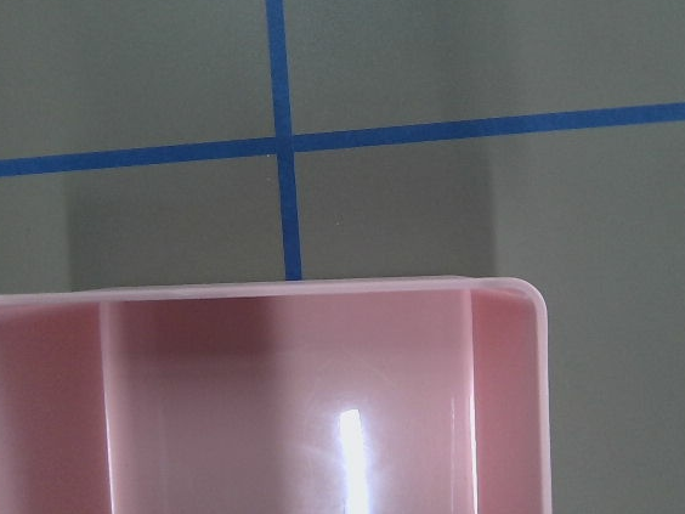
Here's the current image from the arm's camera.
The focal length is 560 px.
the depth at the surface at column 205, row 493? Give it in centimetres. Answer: 34.8cm
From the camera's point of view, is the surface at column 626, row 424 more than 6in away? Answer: yep
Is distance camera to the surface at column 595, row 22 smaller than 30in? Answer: yep
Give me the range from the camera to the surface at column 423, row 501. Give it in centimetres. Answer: 34.3cm
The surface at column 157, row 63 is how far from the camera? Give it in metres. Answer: 0.332m
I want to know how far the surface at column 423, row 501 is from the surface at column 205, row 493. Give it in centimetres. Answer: 13.3cm
